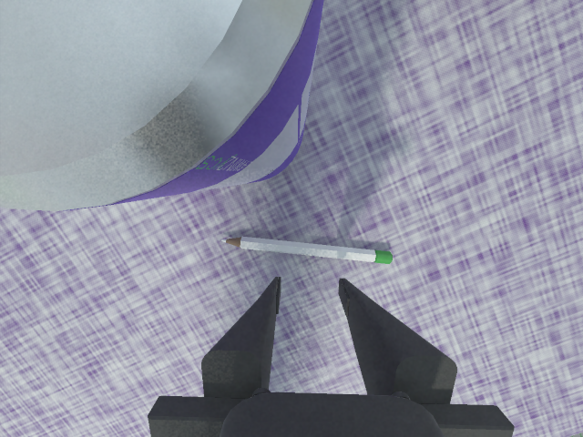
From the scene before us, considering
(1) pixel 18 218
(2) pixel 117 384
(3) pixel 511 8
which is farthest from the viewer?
(2) pixel 117 384

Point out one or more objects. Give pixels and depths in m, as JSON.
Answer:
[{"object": "pencil", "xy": [311, 249], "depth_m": 0.141}, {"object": "can", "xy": [148, 96], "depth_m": 0.020}]

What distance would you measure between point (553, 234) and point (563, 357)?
9.5 centimetres

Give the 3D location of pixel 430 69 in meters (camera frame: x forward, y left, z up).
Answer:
(0.127, -0.079, 0.085)

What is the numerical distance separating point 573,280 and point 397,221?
126mm

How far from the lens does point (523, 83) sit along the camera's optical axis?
5.01 inches

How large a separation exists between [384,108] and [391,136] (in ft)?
0.053

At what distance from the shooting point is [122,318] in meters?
0.163

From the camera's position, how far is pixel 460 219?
0.469 feet

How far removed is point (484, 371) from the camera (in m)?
0.164

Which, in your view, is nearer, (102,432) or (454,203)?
(454,203)

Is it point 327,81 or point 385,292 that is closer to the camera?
point 327,81

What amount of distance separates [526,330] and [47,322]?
345 mm

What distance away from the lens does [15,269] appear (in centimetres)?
15.8

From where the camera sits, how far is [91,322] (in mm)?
164

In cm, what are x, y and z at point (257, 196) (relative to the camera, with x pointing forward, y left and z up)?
(14.3, 2.2, 1.4)

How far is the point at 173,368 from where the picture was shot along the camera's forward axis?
6.69 inches

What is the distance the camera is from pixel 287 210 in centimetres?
14.5
